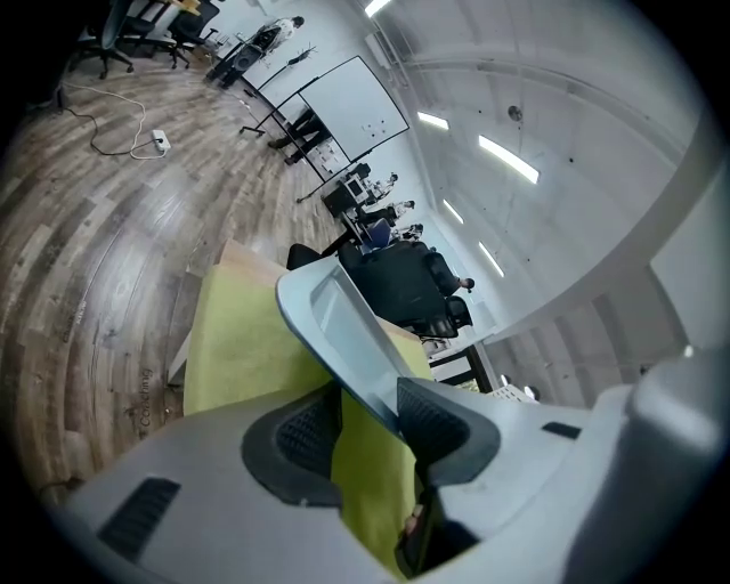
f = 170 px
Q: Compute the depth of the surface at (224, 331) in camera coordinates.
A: 10.5cm.
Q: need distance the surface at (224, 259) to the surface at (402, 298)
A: 104.7cm.
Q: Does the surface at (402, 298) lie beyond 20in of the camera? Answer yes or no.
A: Yes.
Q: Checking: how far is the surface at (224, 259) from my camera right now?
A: 12.6cm.
